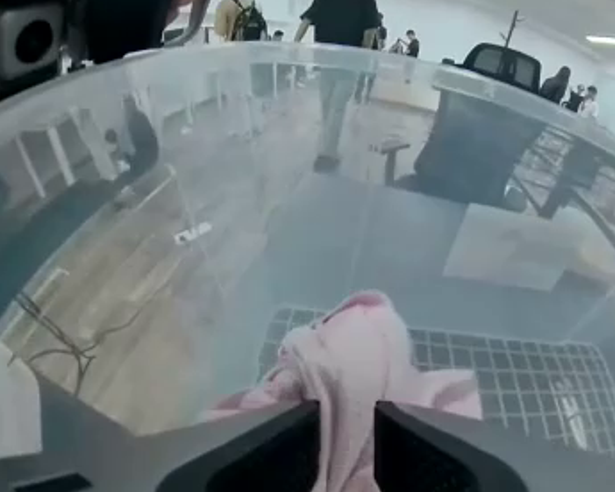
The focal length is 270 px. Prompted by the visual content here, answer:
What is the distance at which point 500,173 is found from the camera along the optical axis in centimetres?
20.6

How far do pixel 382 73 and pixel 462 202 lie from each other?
0.448 ft

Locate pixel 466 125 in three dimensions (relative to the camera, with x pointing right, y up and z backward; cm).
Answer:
(13.1, 10.6, -19.6)

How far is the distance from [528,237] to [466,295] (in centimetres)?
9.7

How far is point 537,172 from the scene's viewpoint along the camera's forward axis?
193 mm

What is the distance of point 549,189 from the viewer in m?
0.197

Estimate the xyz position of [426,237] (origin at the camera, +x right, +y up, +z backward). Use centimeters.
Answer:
(12.2, 1.0, -25.7)

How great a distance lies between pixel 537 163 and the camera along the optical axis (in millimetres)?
190

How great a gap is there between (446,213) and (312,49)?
189 millimetres

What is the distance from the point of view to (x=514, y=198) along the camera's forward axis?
0.696 feet

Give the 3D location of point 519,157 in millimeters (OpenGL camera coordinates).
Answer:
(187, 85, -193)

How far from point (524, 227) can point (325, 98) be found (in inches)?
9.10

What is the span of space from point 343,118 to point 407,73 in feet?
0.212

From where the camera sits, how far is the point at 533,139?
18.2cm

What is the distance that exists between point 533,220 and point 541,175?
0.048 meters

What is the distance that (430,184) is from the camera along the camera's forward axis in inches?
9.09

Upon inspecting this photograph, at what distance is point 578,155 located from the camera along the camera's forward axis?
0.565 ft

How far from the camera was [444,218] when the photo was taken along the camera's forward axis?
0.794 feet
